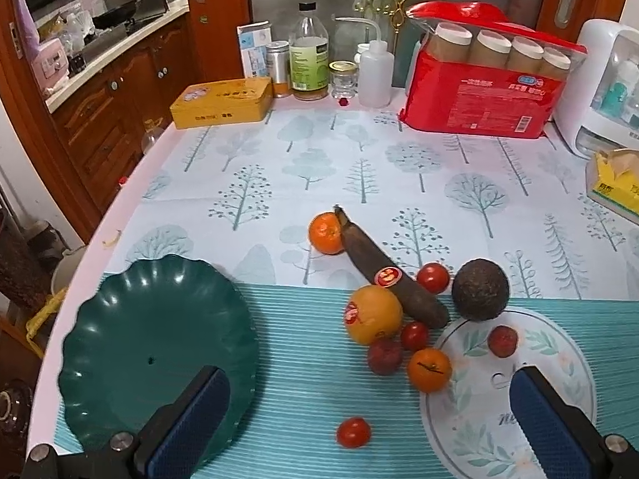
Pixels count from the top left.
Which sits closer to the camera, the yellow tin at pixel x=221, y=102 or the dark avocado at pixel x=479, y=290, in this frame? Tell me briefly.
Answer: That's the dark avocado.
90 millimeters of clearance, enough for the dark avocado at pixel x=479, y=290?
Answer: yes
How far do you reckon the yellow tin at pixel x=221, y=102 is from the empty dark green scalloped plate at pixel x=146, y=358 (mm)? Tell me briefly.
Answer: Somewhere around 445 millimeters.
